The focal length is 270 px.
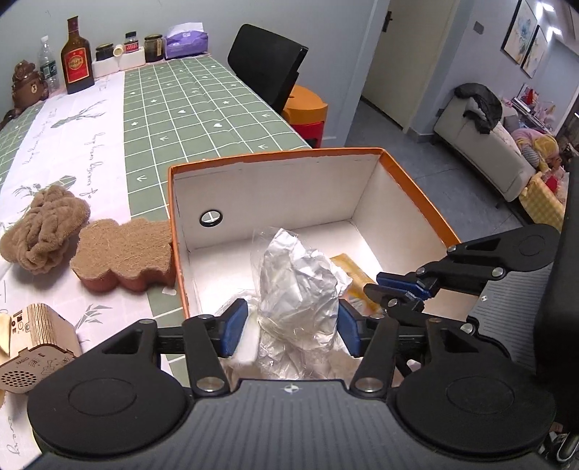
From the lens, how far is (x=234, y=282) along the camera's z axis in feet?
0.889

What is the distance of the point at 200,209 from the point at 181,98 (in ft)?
1.385

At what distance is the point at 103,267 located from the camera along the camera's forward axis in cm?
21.8

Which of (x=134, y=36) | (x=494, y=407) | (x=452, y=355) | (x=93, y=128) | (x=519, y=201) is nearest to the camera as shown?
(x=494, y=407)

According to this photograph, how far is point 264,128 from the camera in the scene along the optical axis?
45.6 centimetres

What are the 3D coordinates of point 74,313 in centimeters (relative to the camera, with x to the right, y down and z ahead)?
(-22.9, 7.7, 21.0)

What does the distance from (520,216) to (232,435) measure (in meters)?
2.721

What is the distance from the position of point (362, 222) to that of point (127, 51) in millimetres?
915

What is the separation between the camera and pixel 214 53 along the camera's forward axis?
0.839 m

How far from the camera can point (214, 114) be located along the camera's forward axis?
0.471 metres

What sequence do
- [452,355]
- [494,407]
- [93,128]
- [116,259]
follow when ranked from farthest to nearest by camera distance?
1. [93,128]
2. [116,259]
3. [452,355]
4. [494,407]

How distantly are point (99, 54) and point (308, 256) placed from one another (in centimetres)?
98.0

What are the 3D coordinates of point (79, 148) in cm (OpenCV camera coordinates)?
(-39.3, -17.3, 36.8)

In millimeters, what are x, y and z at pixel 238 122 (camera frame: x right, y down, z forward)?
(-96, -218, 459)

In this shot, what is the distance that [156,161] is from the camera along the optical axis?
14.48 inches

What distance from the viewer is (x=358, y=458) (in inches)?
1.45

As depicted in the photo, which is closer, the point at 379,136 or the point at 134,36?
the point at 134,36

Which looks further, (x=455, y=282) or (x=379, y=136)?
(x=379, y=136)

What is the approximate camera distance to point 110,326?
0.701 ft

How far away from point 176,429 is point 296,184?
9.51 inches

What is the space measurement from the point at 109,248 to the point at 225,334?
208 mm

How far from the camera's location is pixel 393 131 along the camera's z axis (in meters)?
2.194

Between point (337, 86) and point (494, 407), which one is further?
point (337, 86)
